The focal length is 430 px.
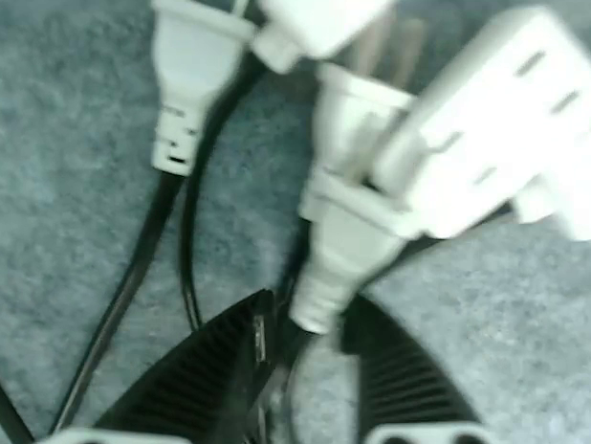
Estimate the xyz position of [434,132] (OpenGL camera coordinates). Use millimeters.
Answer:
(29, 19, -90)

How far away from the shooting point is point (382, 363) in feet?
0.312

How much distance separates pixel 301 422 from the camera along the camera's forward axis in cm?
14.1

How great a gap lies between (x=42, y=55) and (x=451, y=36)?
100 millimetres

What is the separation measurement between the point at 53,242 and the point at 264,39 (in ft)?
0.268

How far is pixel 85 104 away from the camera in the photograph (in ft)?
0.366

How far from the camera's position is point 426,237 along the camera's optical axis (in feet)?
0.396

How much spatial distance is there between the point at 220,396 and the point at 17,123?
86mm

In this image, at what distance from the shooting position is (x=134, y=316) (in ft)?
0.426

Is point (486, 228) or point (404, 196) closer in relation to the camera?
point (404, 196)

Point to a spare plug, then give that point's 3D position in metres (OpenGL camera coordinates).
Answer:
(188,79), at (-0.024, 0.032, -0.097)

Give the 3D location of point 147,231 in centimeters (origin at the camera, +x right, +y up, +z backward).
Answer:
(-4.0, -0.3, -12.0)

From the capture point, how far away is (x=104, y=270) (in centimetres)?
12.6

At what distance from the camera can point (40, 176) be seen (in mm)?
117

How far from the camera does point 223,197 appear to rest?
11.9 centimetres

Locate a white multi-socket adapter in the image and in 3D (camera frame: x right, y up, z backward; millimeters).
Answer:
(509,118), at (45, 22, -89)

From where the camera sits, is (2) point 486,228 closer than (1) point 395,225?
No

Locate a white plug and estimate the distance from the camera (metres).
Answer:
(338,233), 0.102 metres

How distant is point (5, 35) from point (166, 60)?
44mm
